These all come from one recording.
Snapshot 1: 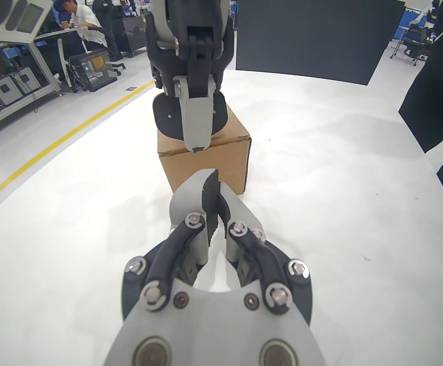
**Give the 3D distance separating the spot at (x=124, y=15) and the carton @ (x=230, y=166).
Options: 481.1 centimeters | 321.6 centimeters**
481.1 centimeters

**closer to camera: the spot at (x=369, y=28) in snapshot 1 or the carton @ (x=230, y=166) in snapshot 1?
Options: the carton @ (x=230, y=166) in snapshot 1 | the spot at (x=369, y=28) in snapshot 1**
the carton @ (x=230, y=166) in snapshot 1

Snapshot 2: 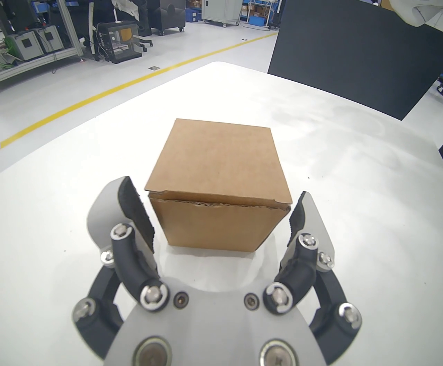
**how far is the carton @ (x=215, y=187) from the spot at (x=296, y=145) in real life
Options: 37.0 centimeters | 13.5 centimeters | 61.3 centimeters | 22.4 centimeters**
22.4 centimeters

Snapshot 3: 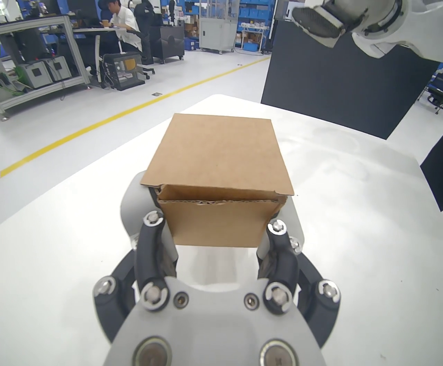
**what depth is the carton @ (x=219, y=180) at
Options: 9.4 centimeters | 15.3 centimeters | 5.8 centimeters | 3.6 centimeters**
9.4 centimeters

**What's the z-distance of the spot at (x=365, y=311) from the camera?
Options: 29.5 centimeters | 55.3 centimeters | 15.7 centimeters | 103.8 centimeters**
15.7 centimeters

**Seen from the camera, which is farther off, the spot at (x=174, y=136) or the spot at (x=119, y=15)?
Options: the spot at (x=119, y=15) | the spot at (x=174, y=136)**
the spot at (x=119, y=15)

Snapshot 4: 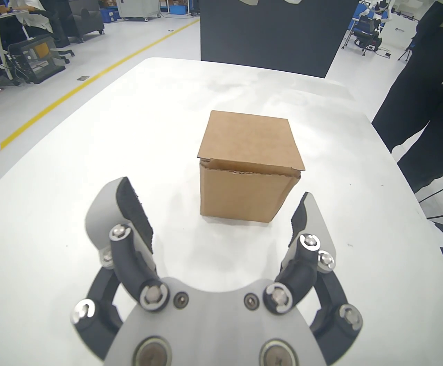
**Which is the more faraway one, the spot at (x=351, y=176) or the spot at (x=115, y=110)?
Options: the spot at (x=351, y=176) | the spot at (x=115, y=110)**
the spot at (x=115, y=110)

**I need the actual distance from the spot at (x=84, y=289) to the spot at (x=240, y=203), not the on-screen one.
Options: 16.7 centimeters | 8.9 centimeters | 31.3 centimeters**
16.7 centimeters

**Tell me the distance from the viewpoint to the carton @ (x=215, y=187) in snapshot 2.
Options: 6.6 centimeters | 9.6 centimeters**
9.6 centimeters

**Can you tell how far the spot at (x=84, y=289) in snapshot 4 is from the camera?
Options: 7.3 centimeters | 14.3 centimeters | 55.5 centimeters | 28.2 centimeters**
14.3 centimeters

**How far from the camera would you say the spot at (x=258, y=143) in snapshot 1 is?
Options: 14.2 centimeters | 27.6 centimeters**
27.6 centimeters

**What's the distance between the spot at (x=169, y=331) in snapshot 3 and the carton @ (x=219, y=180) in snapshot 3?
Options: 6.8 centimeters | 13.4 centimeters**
6.8 centimeters

